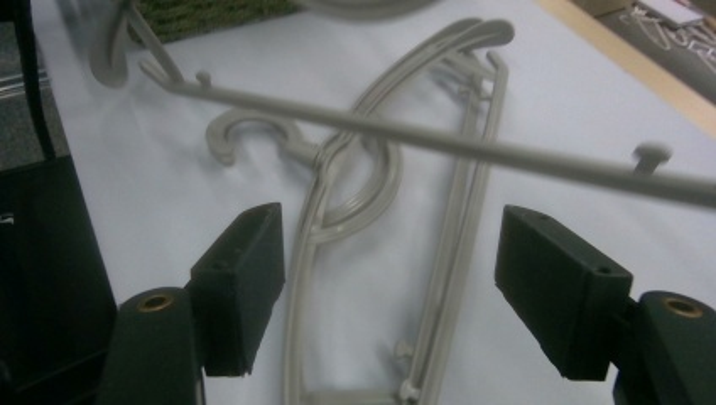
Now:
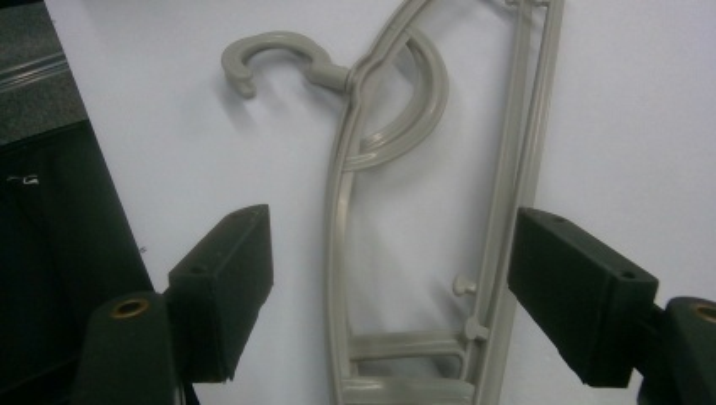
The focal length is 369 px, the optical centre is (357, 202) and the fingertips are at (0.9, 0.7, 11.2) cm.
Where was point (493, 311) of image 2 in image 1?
[425, 373]
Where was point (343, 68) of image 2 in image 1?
[314, 144]
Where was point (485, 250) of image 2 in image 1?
[423, 318]
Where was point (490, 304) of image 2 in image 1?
[423, 367]
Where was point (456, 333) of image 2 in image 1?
[393, 392]
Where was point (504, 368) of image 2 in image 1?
out of view
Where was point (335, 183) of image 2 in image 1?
[299, 252]
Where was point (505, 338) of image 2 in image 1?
[434, 395]
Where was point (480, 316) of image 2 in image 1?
[414, 378]
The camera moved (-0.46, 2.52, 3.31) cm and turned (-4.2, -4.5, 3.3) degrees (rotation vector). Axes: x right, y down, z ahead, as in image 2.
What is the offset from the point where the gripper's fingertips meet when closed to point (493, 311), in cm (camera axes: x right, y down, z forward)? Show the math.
In image 1: (425, 373)
Lens distortion: small
With the camera's turn undone = (425, 373) rotated by (4.2, 4.5, -3.3) degrees = (462, 339)
Disparity in x = 462 − 493 = -31 px
Pixels from centre = 462 − 357 = 105 px
Depth = (focal length × move right − pixels from centre × move ahead) ÷ disparity = (369 × (-0.46) − 105 × 3.31) ÷ (-31) = (-169.74 − 347.55) ÷ (-31) = -517.29 ÷ (-31) = 16.7 cm
Right of the camera = (x − centre x) × depth ÷ focal length = (493 − 357) × 16.7 ÷ 369 = 6.2 cm
Down from the camera = (y − centre y) × depth ÷ focal length = (311 − 202) × 16.7 ÷ 369 = 4.9 cm
From the fingertips = (right, down, depth) − fingertips = (6.2, 4.9, 16.7) − (0.9, 0.7, 11.2) = (5.3, 4.2, 5.5) cm
If I closed now, would that point be between the fingertips? no
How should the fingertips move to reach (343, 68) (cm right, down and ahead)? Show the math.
In image 1: (314, 144)
Lens distortion: small
With the camera's turn undone = (314, 144) rotated by (4.2, 4.5, -3.3) degrees = (339, 118)
Disparity in y = 118 − 68 = 50 px
Pixels from centre = 118 − 202 = -84 px
Depth = (focal length × move down − pixels from centre × move ahead) ÷ disparity = (369 × 2.52 − (-84) × 3.31) ÷ 50 = (929.88 − (-278.04)) ÷ 50 = 1207.92 ÷ 50 = 24.2 cm
Right of the camera = (x − centre x) × depth ÷ focal length = (343 − 357) × 24.2 ÷ 369 = -0.9 cm
Down from the camera = (y − centre y) × depth ÷ focal length = (68 − 202) × 24.2 ÷ 369 = -8.8 cm
From the fingertips = (right, down, depth) − fingertips = (-0.9, -8.8, 24.2) − (0.9, 0.7, 11.2) = (-1.8, -9.5, 13.0) cm
If I closed now, would that point be between the fingertips? no
